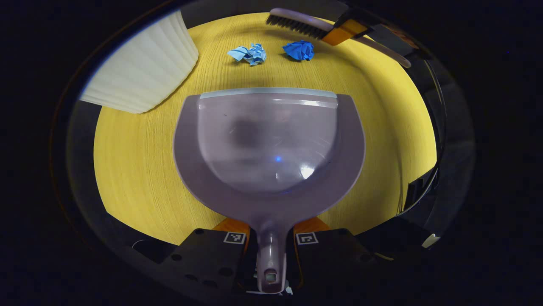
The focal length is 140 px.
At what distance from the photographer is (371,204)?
0.161 m

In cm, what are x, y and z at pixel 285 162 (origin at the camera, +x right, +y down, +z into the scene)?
(1.6, 0.8, 14.6)

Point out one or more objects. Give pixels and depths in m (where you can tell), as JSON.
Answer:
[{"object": "broom", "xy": [297, 23]}, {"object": "pale lilac dustpan", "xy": [269, 144], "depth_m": 0.147}, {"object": "light blue paper ball", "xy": [247, 53], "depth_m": 0.140}, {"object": "darker blue paper ball", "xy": [299, 50]}, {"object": "yellow wood-grain desktop", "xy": [135, 162]}, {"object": "white ribbed garbage bin", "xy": [140, 76]}]

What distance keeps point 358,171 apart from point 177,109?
0.247 m

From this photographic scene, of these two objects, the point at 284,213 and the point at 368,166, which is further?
the point at 368,166

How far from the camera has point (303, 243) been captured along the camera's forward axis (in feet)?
0.219

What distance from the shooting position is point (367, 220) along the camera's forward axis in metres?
0.160

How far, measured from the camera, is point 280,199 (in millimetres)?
130

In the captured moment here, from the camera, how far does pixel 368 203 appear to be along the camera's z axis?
0.529 feet

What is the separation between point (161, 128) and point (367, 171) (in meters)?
0.315

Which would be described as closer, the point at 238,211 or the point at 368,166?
the point at 238,211

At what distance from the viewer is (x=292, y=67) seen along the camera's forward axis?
0.166 metres

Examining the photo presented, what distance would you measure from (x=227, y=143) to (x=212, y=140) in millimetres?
19

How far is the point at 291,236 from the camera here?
3.30 inches

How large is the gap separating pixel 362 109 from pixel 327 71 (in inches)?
3.60

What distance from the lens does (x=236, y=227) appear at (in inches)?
3.71

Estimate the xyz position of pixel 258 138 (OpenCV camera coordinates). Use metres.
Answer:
(-0.014, -0.021, 0.147)
